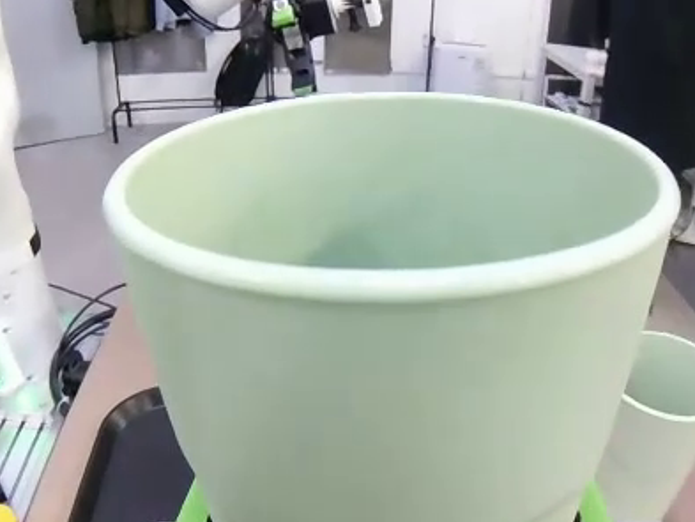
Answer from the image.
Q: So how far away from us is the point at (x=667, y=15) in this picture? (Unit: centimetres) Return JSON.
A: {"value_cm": 174.6}
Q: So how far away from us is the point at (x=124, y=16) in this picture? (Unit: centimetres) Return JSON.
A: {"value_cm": 349.6}
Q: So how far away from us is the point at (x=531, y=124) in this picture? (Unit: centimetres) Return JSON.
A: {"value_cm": 10.7}
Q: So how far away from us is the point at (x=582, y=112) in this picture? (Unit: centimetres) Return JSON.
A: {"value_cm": 277.8}
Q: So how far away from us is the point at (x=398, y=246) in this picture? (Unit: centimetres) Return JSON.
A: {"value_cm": 12.8}
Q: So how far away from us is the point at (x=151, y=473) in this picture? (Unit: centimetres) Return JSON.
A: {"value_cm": 47.9}
